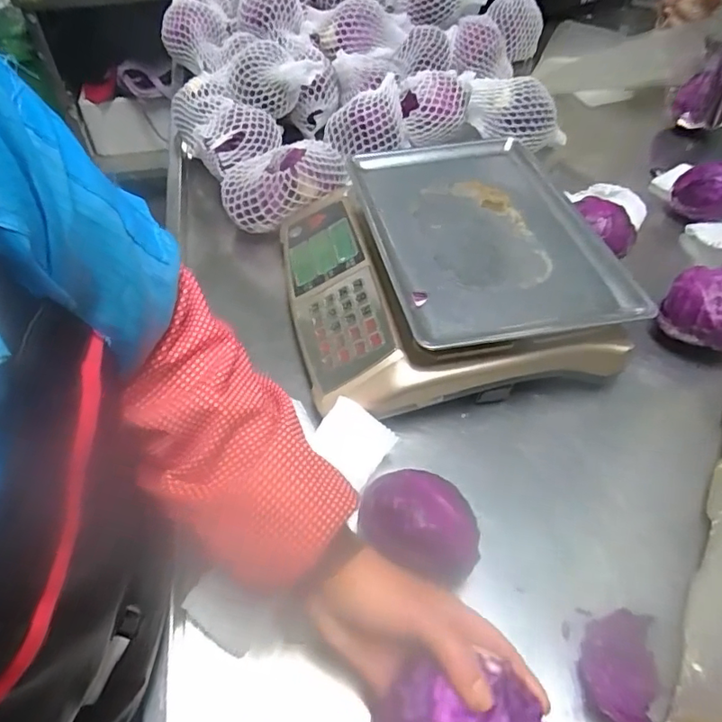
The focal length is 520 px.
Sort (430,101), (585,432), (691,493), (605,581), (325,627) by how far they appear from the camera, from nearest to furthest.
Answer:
(325,627), (605,581), (691,493), (585,432), (430,101)

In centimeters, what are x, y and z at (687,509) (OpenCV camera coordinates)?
(30.2, 13.8, 53.3)

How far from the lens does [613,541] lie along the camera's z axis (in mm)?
517

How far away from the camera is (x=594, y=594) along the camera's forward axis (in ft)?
1.60

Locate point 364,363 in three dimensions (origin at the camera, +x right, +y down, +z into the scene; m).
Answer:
(0.001, 0.001, 0.552)

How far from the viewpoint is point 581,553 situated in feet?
1.67

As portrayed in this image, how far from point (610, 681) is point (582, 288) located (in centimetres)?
34.5

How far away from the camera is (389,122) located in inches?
31.29

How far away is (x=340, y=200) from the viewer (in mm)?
696

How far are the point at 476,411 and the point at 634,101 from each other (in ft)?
2.35

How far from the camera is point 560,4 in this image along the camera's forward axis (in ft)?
3.72

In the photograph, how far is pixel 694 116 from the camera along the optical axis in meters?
0.86

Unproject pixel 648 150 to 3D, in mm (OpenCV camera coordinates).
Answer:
(504, -376, 969)

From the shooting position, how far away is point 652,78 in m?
0.92

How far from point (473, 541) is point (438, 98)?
2.195 ft

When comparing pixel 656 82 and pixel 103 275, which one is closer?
pixel 103 275

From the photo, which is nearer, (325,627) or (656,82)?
(325,627)

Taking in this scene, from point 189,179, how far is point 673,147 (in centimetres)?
82.2

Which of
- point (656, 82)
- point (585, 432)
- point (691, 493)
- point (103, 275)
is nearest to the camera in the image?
point (103, 275)

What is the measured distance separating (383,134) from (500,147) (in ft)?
0.61

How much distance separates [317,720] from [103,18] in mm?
1801

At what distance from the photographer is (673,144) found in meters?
0.93

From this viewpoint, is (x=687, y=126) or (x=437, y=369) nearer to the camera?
(x=437, y=369)
